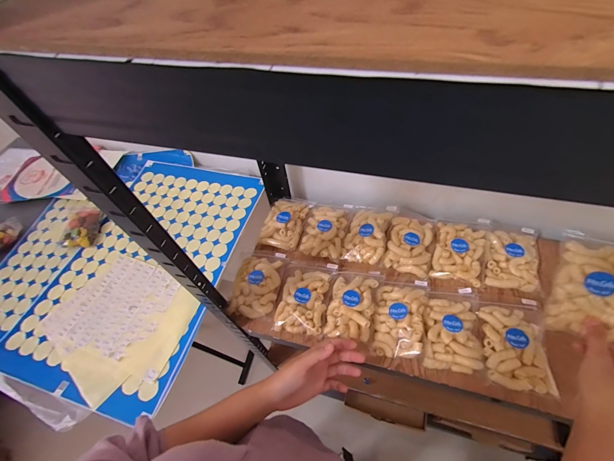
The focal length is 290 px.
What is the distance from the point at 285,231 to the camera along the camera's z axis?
587 mm

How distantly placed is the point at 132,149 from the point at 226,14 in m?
0.803

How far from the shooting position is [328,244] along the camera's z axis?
57.2cm

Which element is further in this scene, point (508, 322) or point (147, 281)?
point (147, 281)

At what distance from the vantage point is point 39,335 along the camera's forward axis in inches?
19.70

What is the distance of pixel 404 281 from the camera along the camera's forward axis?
0.535 m

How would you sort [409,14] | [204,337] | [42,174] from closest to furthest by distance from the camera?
[409,14], [42,174], [204,337]

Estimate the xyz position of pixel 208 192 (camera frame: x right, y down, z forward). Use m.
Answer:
(-0.226, -0.088, 0.667)

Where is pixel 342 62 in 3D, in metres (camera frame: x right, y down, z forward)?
(0.012, -0.055, 0.094)

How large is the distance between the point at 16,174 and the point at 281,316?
841 millimetres

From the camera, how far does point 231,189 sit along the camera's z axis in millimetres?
666

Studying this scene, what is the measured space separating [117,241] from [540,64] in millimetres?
700

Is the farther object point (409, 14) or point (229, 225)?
point (229, 225)

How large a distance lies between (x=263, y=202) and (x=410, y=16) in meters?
0.548

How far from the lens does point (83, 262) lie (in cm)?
58.5

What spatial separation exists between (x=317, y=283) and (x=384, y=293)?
11.9cm

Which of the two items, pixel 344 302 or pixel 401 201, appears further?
pixel 401 201

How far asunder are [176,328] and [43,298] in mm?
292

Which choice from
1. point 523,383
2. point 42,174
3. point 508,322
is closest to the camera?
point 523,383

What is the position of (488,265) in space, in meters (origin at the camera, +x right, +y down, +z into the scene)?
(0.321, 0.061, 0.512)

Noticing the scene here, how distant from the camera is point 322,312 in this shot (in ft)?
1.601

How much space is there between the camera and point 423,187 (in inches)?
24.03

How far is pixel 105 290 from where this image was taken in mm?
532
